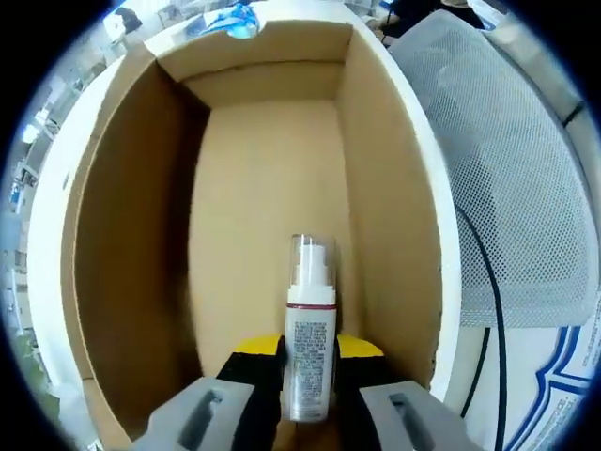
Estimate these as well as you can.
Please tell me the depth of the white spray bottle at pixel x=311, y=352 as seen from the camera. 9.1cm
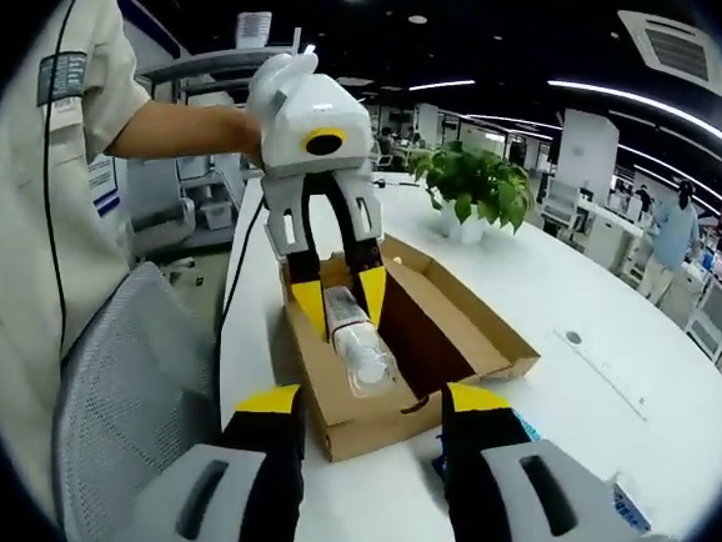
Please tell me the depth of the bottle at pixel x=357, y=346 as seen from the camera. 14.7cm
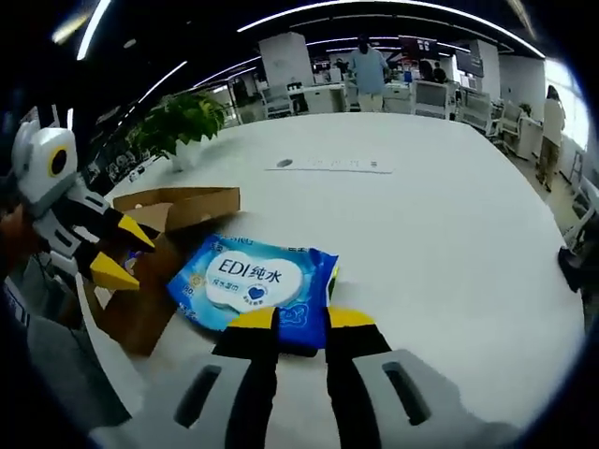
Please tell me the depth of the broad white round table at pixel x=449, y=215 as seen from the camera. 24.5cm
